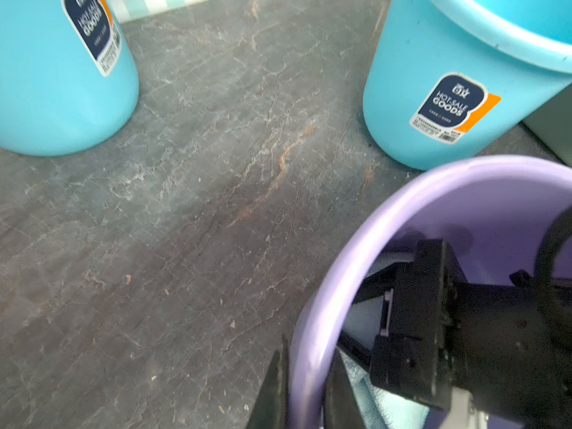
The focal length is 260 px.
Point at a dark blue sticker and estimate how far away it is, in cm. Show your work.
Position in the image: (457, 95)
Opposite edges: (434, 88), (467, 113)
Size in pixels = sqrt((467 - 434)^2 + (113 - 88)^2) = 41 px
True size: about 3.7 cm
Depth = focal length * true size / size in pixels = 260 * 3.7 / 41 = 23.5 cm
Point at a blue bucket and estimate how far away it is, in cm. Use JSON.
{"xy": [472, 61], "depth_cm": 20.0}
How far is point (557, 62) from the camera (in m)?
0.17
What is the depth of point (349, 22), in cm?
43.9
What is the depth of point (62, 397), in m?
0.21
